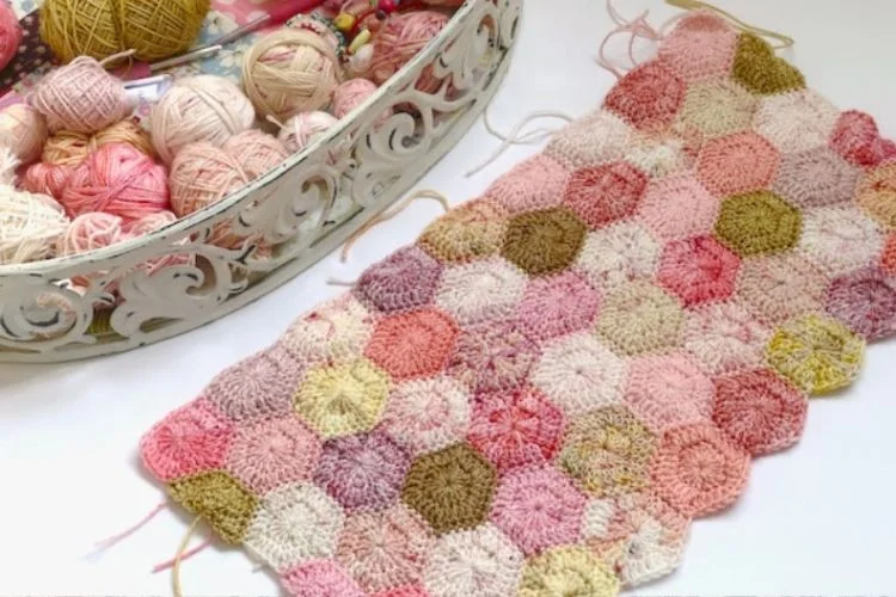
| breadth of the white yarn ball at (200,115) | 1.8 in |
| the pink crochet hexagon at (257,386) distance to camera | 27.9 in |
| real length of the peach yarn ball at (90,143) | 1.9 in |
| the pink crochet hexagon at (257,386) longest visible dimension | 1.7 in |
